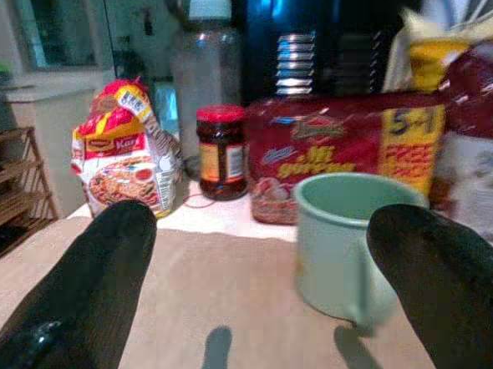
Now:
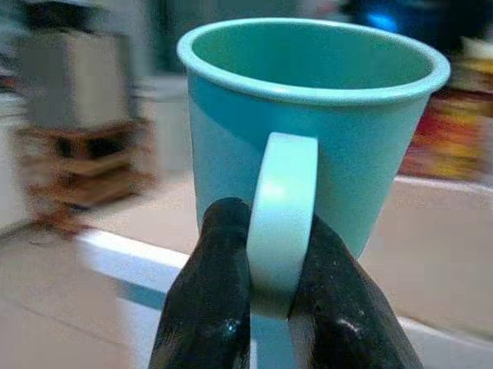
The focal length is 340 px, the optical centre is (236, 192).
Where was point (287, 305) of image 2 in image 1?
on the gripper
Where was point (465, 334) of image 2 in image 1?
out of view
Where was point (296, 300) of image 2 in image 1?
on the gripper
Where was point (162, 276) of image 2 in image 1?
out of view
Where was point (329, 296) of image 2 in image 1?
on the gripper
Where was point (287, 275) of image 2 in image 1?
moved
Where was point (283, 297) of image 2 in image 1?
on the gripper
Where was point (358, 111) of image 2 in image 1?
moved
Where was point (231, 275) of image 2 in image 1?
on the gripper
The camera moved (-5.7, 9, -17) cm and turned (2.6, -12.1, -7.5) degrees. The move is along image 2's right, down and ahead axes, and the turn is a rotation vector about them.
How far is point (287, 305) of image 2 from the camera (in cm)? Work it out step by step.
In image 1: it moves with the camera, so can't triangulate
Depth by eye ≈ 7.4 cm
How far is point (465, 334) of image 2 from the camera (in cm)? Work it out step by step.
In image 1: out of view, so can't triangulate
Depth by eye ≈ 20.5 cm
